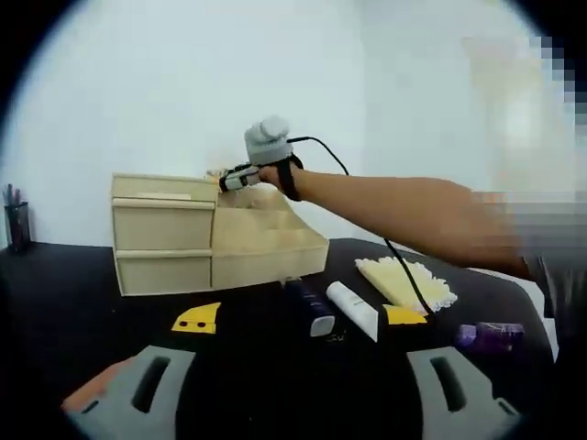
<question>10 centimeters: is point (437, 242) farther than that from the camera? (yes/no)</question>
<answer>yes</answer>
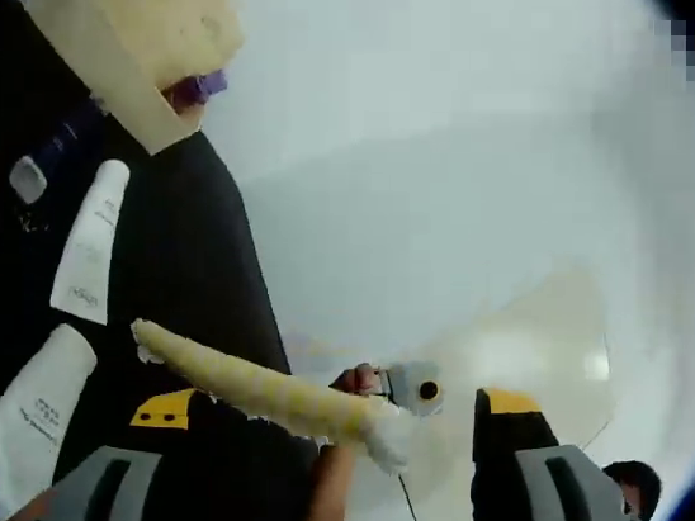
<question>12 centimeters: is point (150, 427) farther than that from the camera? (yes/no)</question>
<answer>no</answer>
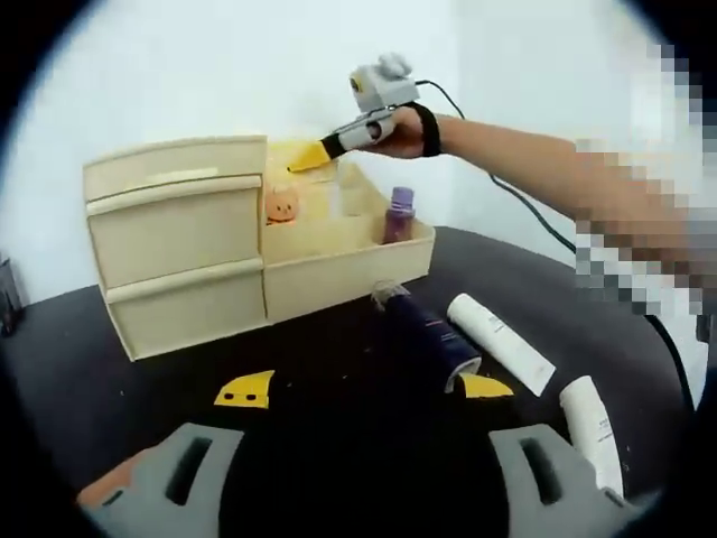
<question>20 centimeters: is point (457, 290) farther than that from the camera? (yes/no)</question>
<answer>yes</answer>
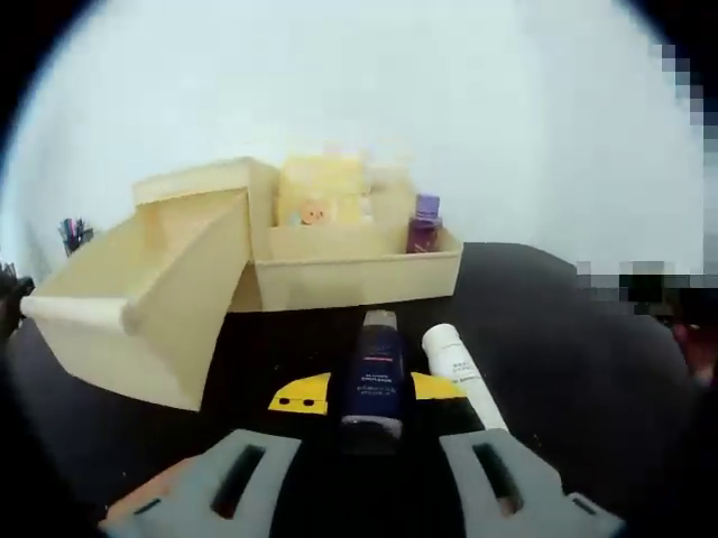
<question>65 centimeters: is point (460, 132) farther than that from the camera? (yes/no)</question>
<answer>no</answer>
